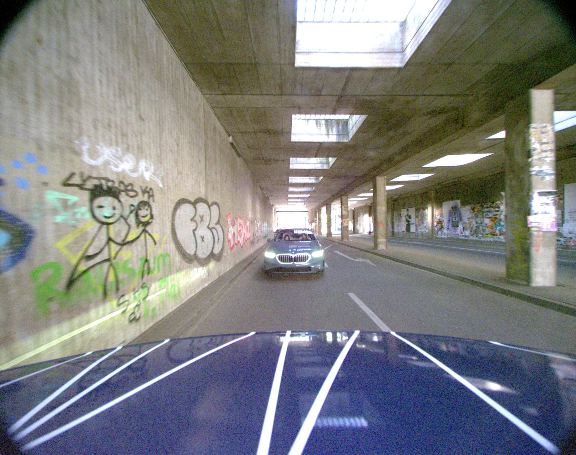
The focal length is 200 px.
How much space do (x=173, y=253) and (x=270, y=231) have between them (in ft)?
68.4

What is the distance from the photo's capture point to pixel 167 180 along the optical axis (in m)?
3.63

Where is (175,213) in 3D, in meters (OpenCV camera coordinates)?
(-2.15, -0.31, 3.83)

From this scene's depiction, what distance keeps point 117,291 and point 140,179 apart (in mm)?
1559

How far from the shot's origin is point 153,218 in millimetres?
3230

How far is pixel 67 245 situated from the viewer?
77.5 inches

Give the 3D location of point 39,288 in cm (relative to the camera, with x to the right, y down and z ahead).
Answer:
(-213, 50, 172)

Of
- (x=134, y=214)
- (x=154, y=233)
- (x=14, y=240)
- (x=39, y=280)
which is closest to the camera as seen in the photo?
(x=14, y=240)

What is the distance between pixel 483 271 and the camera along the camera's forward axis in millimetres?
6726

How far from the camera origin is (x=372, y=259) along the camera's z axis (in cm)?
970

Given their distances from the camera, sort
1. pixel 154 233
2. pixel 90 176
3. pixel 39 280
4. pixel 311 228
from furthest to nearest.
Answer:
pixel 311 228
pixel 154 233
pixel 90 176
pixel 39 280

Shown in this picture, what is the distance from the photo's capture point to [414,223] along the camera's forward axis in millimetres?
21388

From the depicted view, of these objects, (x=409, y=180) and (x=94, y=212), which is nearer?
(x=94, y=212)

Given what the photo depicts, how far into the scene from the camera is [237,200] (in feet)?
28.9

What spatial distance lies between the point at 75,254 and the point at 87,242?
0.16m

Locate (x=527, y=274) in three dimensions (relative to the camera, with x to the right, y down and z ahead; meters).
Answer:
(4.91, 0.92, 4.18)

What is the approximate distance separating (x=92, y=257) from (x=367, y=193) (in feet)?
70.1

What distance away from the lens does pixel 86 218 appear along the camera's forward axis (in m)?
2.15

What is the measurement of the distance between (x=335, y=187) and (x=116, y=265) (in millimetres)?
15976

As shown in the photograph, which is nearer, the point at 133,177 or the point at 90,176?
the point at 90,176

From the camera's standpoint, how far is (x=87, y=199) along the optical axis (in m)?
2.17

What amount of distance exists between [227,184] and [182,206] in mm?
3359

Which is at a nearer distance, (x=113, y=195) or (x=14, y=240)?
(x=14, y=240)
